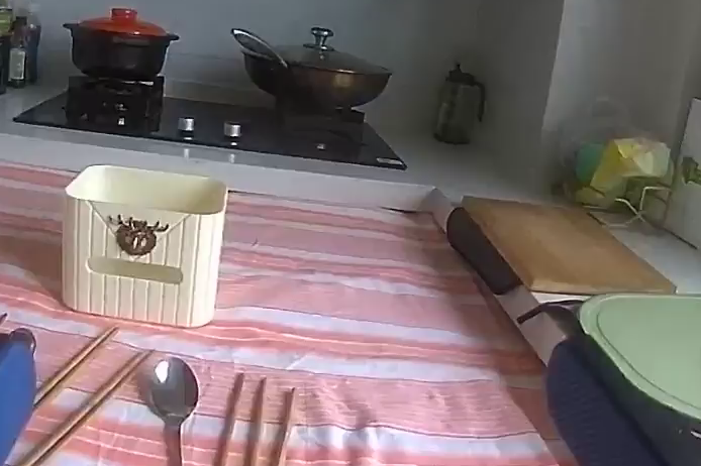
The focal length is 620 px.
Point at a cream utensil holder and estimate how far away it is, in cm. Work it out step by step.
Position in the image: (138, 231)
Opposite edges: (63, 237), (219, 253)
Span in the image = √((219 - 63)² + (253 - 237)²) = 157 px
Physical span ≈ 15.6 cm
Distance = focal length × physical span / span in the image = 620 × 15.6 / 157 = 61.6 cm
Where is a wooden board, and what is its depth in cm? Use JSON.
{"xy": [560, 249], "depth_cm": 74.8}
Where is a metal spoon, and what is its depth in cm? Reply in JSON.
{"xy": [173, 386], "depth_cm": 47.8}
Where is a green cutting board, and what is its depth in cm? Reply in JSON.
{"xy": [661, 340], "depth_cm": 52.1}
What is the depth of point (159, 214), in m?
0.572
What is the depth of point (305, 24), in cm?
154.8
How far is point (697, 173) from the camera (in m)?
0.895
